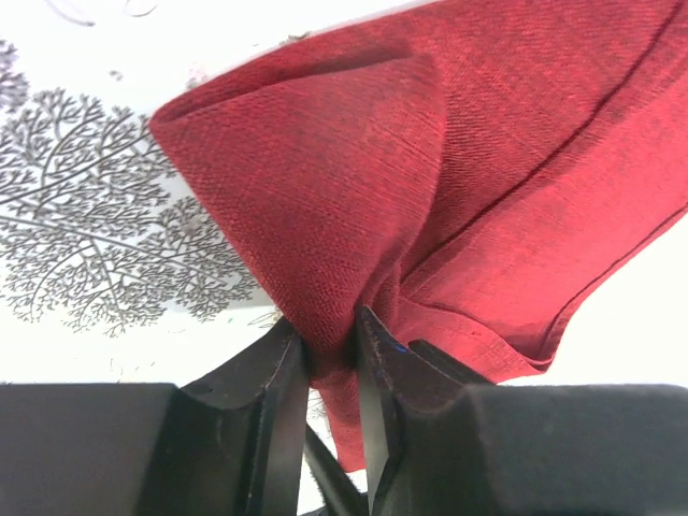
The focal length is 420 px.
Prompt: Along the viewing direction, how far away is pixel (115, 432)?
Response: 3.1 centimetres

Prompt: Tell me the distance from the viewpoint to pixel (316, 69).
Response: 9.5 centimetres

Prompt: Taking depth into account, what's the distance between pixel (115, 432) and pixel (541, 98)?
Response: 14.0 centimetres

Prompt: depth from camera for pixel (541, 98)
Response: 12.8 centimetres

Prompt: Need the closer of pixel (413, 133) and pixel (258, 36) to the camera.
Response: Pixel (258, 36)

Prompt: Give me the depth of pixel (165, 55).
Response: 8.2 centimetres

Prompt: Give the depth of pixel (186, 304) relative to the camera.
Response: 13.2 centimetres

